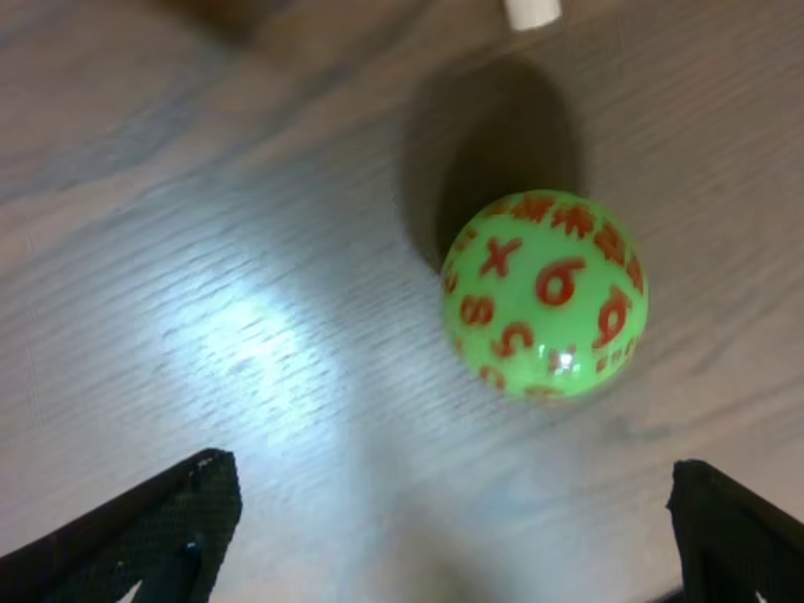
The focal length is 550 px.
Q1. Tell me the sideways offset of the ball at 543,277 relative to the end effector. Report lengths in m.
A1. Right 0.025 metres

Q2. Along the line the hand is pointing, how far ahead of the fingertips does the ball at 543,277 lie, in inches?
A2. 2.5 inches

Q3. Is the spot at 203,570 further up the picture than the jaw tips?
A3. No

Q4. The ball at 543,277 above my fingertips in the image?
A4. Yes

